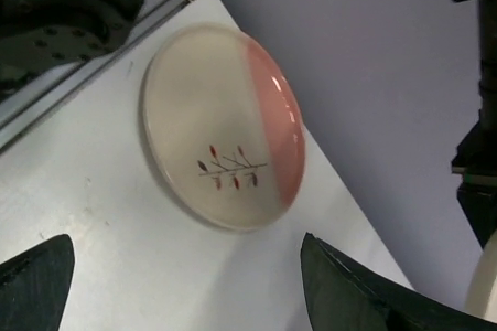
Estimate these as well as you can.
the pink-and-cream plate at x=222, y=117 left-right relation to gripper	right
the pink-and-cream plate depth estimate	43 cm
